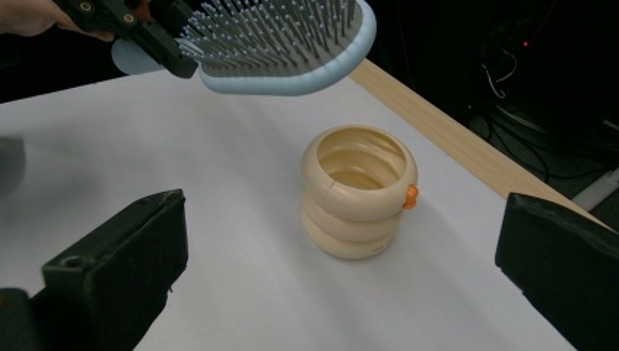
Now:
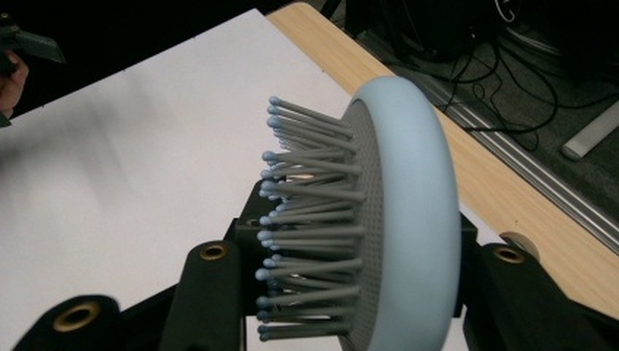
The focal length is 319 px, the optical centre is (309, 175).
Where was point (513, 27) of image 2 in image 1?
[503, 106]
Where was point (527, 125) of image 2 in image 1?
hidden
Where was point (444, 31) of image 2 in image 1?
[443, 100]
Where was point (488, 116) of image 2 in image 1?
hidden
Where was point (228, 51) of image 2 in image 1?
hidden
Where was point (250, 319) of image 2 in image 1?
[288, 273]
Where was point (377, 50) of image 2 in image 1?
hidden
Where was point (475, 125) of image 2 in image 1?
hidden
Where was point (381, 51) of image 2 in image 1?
hidden
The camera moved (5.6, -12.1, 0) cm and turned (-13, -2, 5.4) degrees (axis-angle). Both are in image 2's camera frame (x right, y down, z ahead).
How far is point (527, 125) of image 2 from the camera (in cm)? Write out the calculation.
Match in image 1: hidden, so can't triangulate
Depth by eye ≈ 126.1 cm
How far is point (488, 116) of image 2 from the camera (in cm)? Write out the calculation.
Match in image 1: hidden, so can't triangulate
Depth by eye ≈ 129.7 cm
